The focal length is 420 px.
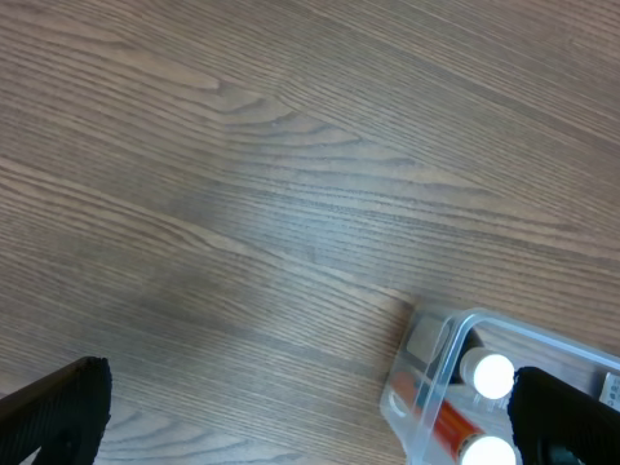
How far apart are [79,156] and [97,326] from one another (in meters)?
0.137

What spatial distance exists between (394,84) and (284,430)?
0.325 meters

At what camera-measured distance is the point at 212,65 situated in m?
0.353

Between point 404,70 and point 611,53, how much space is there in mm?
226

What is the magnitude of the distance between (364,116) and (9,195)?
29.9 cm

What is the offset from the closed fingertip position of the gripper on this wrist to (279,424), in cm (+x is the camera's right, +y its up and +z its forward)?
(-2.5, -13.3, 27.0)

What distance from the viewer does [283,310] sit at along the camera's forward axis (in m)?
0.365

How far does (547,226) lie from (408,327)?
0.565ft

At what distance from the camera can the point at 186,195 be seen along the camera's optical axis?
1.147 ft

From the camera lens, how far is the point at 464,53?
1.297 ft

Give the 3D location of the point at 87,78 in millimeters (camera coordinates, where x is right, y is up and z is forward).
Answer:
(-180, 124, 336)

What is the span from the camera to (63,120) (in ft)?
1.091

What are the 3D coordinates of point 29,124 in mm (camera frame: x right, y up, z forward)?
(-222, 85, 328)

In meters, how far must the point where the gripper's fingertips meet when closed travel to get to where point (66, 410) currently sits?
0.048

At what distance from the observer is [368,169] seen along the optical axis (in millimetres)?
378

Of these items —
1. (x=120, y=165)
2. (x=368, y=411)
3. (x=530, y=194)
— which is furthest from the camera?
(x=530, y=194)

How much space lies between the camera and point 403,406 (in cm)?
35.3

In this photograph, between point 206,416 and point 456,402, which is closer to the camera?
point 206,416

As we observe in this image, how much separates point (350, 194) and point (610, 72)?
0.303 meters

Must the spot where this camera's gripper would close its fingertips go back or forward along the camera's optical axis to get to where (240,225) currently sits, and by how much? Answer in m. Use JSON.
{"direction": "forward", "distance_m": 0.263}

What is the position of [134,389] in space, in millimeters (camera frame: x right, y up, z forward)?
(-144, -129, 343)

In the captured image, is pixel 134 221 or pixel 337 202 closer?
pixel 134 221

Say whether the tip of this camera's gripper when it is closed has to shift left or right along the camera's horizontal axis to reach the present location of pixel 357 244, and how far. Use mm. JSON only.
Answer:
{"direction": "right", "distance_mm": 43}

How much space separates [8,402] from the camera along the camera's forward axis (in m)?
0.070

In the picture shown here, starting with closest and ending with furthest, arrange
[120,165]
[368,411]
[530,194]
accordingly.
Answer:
[120,165]
[368,411]
[530,194]

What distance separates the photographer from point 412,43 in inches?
15.19

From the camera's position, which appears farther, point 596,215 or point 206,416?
point 596,215
